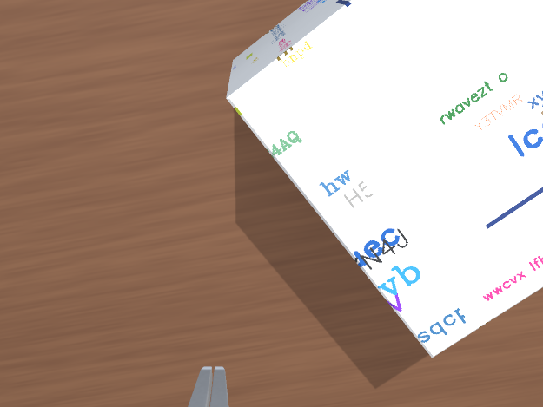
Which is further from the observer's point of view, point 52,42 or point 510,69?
point 52,42

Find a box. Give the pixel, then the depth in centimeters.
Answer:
(447,141), 18.8 centimeters

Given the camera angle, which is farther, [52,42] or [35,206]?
[35,206]

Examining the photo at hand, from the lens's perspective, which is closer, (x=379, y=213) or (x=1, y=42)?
(x=379, y=213)

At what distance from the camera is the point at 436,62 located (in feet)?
0.592

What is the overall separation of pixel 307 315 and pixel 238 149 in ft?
0.291

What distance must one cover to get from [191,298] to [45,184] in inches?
3.38

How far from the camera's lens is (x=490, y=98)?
0.184 m

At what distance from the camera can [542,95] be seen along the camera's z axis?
18.5cm

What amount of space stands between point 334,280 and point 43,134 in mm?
149

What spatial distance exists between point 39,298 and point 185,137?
10.7 cm

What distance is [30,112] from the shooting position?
10.98 inches

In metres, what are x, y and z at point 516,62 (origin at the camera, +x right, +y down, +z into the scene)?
(0.068, -0.039, 0.181)

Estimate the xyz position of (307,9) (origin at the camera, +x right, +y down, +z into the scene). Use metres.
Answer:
(0.013, -0.071, 0.236)

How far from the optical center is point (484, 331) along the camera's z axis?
321 mm

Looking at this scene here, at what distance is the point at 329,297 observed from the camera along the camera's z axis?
312 mm

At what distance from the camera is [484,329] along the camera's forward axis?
1.053 ft

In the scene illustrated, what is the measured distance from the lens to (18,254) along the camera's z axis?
300 millimetres
